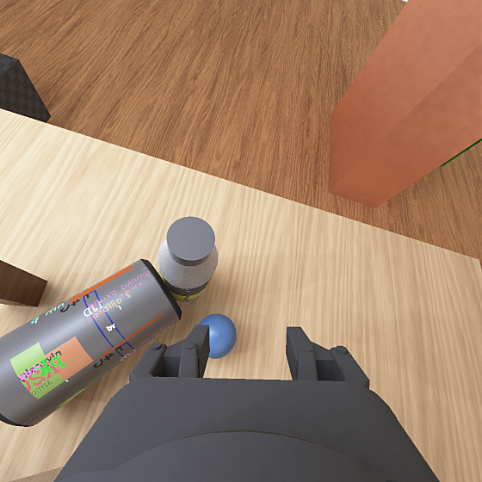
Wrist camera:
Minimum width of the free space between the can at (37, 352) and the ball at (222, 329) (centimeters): 2 cm
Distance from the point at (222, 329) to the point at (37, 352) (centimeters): 13 cm
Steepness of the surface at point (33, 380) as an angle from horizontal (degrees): 20°
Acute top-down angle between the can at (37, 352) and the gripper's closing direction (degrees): 39°
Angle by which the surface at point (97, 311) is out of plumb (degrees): 82°
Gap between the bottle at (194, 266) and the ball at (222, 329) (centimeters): 2 cm
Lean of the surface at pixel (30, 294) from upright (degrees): 0°
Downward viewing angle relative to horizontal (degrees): 63°
